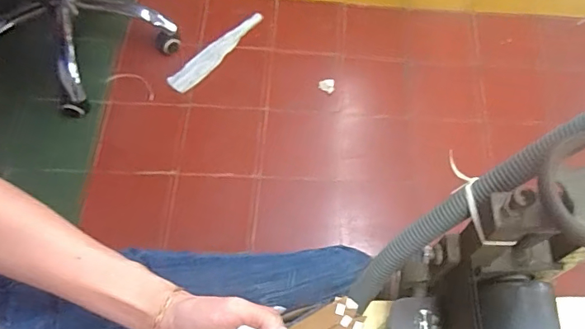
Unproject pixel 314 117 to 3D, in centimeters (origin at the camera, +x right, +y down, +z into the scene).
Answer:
(6.4, -12.2, 125.9)

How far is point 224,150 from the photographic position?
1.224 meters

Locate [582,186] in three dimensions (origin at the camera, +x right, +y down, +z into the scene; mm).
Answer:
(193, 14, 287)

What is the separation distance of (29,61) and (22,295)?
40.83 inches

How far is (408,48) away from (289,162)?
19.42 inches

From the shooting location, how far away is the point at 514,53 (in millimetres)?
1333

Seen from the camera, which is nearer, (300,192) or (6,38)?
(300,192)

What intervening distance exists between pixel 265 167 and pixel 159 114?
318mm

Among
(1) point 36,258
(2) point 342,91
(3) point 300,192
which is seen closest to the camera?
(1) point 36,258

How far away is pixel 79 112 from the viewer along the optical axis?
49.07 inches

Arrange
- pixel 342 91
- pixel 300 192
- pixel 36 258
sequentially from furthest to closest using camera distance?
pixel 342 91
pixel 300 192
pixel 36 258

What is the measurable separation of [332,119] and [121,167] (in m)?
0.532

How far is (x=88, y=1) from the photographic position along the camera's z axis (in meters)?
1.285

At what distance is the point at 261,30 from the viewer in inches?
54.19

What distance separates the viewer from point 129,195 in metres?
1.208

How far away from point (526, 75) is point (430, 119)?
0.360 m

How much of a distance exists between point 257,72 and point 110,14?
1.231 ft

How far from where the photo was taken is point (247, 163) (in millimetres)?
1195

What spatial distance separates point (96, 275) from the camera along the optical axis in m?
0.395

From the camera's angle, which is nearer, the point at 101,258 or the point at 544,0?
the point at 101,258

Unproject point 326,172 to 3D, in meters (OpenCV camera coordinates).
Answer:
(0.090, 0.022, 1.197)

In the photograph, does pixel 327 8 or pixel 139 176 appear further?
pixel 327 8

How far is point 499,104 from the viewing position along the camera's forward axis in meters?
1.342
